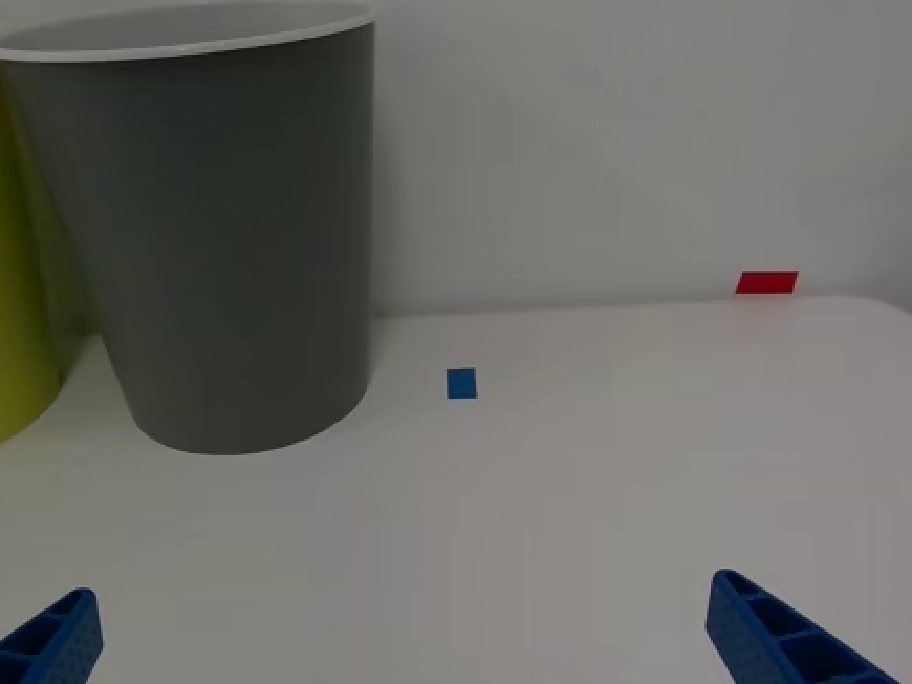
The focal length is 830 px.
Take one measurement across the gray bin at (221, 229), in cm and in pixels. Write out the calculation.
True size ≈ 28.2 cm
Edges: (176, 8), (212, 453)
Size in the image = √((212 − 176)² + (453 − 8)²) = 446 px
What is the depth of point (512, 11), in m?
0.527
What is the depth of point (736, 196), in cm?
59.1
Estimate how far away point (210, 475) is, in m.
0.467
